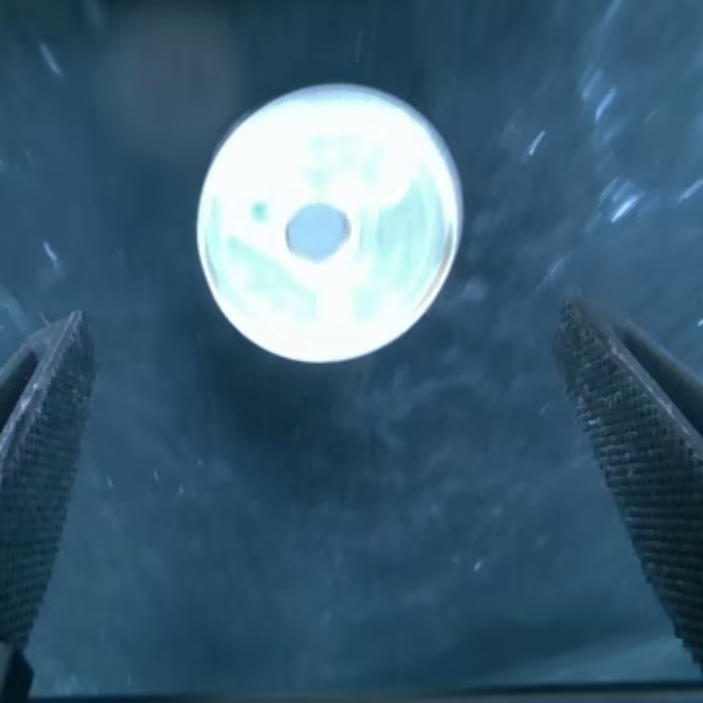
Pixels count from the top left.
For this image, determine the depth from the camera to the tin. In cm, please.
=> By my estimate, the tin is 15.7 cm from the camera.
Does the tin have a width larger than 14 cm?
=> no
